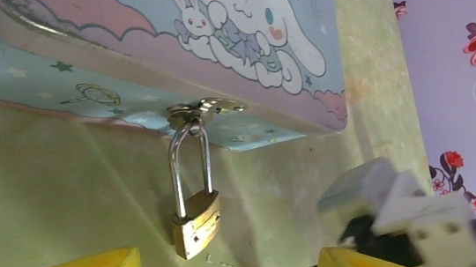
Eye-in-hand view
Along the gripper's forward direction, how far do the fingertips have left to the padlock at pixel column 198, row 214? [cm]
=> Something like 6.2cm.
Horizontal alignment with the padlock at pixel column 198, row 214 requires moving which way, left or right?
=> Left!
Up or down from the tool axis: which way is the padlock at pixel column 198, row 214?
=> It's down in the gripper's frame.
